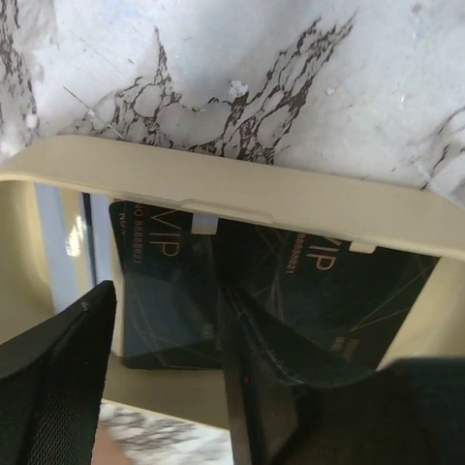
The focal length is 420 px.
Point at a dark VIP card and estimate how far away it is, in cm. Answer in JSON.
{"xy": [170, 285], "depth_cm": 15.5}
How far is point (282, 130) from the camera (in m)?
0.141
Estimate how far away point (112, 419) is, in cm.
26.2
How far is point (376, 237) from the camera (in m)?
0.105
